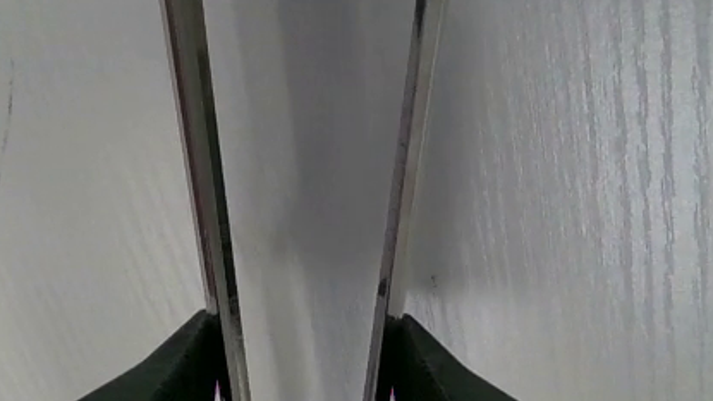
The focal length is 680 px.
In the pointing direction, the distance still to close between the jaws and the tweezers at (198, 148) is thirty-four millimetres.
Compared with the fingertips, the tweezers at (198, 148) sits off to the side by twenty-four millimetres to the left.
